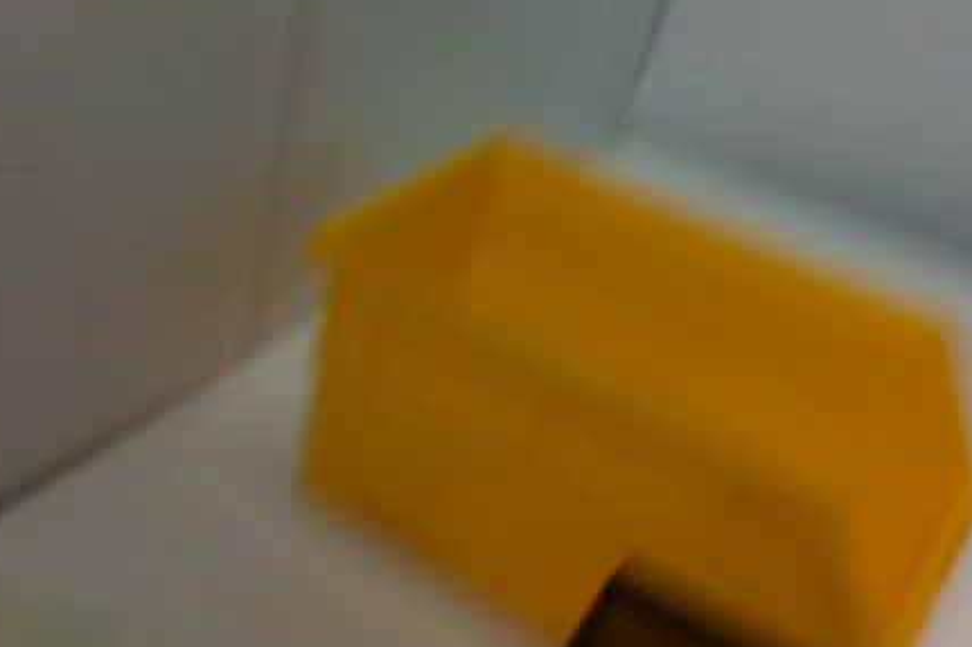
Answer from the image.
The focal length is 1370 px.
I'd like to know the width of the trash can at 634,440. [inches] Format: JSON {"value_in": 9.3}
